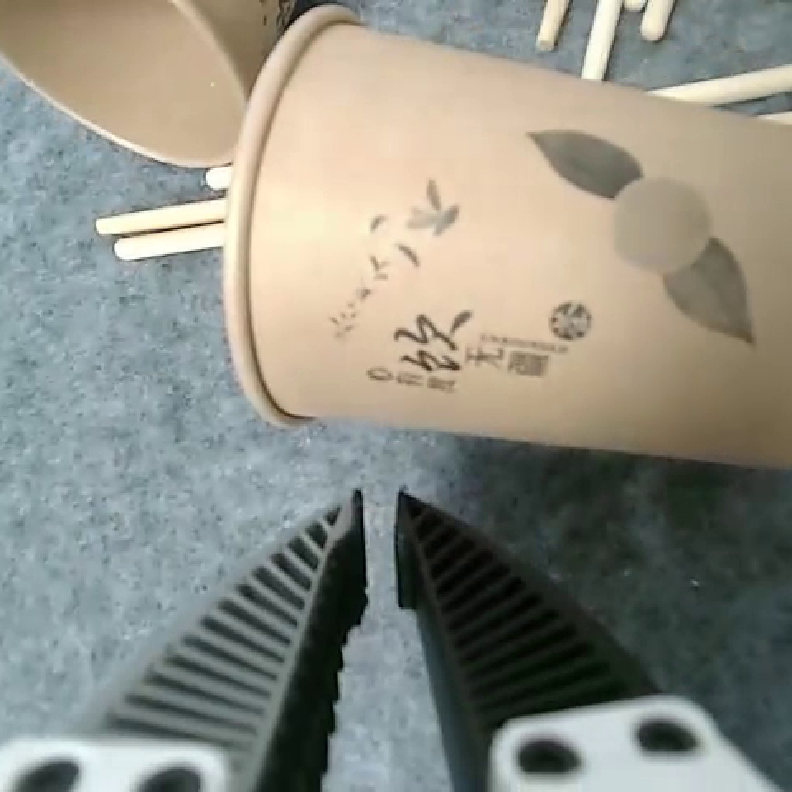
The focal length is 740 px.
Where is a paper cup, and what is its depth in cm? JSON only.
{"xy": [563, 248], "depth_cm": 9.1}
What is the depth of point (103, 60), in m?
0.176
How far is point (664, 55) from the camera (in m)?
0.160
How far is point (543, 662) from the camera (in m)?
0.085
